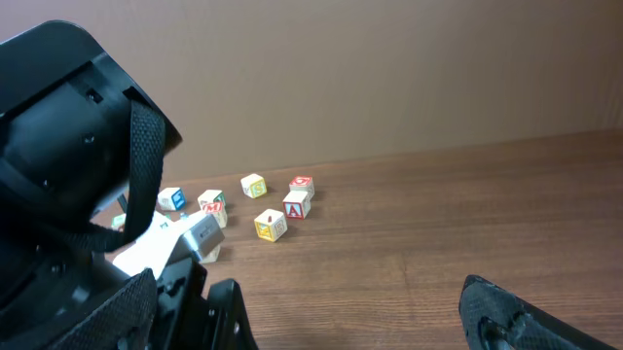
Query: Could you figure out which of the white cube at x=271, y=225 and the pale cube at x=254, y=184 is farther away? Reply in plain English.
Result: Between the white cube at x=271, y=225 and the pale cube at x=254, y=184, the object deeper in the scene is the pale cube.
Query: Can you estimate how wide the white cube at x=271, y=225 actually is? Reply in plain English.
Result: The width of the white cube at x=271, y=225 is 1.8 in.
